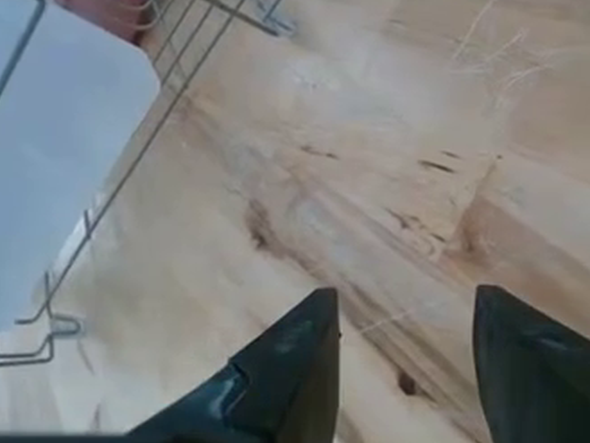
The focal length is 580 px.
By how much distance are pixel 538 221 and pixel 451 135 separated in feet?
0.160

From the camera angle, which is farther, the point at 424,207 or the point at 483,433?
the point at 424,207

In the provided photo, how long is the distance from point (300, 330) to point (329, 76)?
0.198 metres

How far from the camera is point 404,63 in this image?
22.5 centimetres

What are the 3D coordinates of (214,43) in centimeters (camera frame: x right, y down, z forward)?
(-4.8, -10.9, 36.0)

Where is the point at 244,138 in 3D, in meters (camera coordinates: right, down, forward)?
(-0.025, -0.043, 0.305)

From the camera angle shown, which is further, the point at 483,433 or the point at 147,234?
the point at 147,234

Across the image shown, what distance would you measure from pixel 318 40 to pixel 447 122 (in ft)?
0.330

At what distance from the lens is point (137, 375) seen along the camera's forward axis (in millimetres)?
329

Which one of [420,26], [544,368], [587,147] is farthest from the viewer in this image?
[420,26]

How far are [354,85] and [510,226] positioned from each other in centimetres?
10.5

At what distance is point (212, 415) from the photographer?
61 mm

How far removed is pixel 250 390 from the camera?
0.215 feet

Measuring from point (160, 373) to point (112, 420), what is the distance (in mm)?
55

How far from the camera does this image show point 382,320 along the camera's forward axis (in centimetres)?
20.2

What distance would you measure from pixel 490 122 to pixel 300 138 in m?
0.102

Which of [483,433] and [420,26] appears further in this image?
[420,26]

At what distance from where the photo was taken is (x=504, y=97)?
0.184 meters

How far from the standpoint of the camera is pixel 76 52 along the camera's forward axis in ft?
0.814

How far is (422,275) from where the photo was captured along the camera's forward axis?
0.634 feet

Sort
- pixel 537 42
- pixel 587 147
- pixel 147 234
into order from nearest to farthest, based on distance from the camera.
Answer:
pixel 587 147, pixel 537 42, pixel 147 234

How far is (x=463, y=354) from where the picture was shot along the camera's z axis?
6.83 inches

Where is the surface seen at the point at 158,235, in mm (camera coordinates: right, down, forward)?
(-79, 8, 352)
